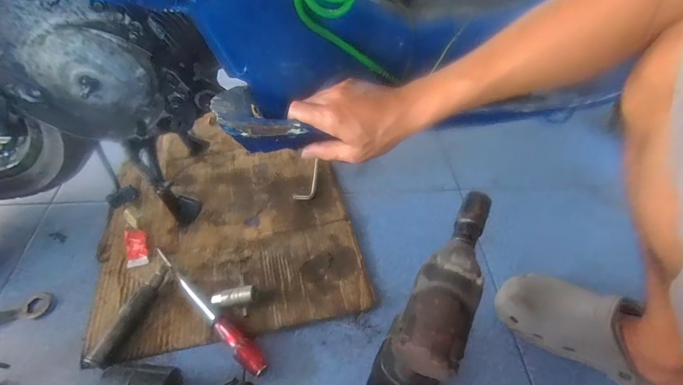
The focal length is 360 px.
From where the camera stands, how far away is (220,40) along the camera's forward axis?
0.369 meters

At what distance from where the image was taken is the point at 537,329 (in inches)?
20.32

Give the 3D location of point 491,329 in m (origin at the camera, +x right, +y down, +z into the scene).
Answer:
(0.232, 0.213, 0.560)

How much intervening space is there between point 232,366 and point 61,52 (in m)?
0.435

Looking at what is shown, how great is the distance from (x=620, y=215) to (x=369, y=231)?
1.472ft

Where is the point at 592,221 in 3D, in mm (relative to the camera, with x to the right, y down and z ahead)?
(457, 52, 666)

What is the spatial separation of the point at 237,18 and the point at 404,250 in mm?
455

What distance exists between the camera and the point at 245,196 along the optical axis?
0.705 meters

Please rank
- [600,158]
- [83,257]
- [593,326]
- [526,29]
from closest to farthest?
[526,29], [593,326], [83,257], [600,158]

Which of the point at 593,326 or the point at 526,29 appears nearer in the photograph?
the point at 526,29

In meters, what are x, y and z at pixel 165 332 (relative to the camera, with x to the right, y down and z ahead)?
(-0.265, 0.210, 0.531)

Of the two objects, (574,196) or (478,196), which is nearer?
(478,196)

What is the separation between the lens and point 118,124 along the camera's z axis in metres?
0.456

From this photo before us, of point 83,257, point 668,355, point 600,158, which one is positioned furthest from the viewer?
point 600,158

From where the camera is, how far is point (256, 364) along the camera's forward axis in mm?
483

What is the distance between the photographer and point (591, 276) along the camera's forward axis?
631mm

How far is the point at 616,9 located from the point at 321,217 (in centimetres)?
49.6

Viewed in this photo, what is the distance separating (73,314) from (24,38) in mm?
402

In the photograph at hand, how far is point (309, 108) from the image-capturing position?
37.1 centimetres

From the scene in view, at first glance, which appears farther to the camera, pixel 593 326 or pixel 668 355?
pixel 593 326

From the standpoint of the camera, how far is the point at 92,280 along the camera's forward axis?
0.580 metres

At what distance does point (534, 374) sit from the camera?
0.518m

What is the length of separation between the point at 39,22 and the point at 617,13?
527mm
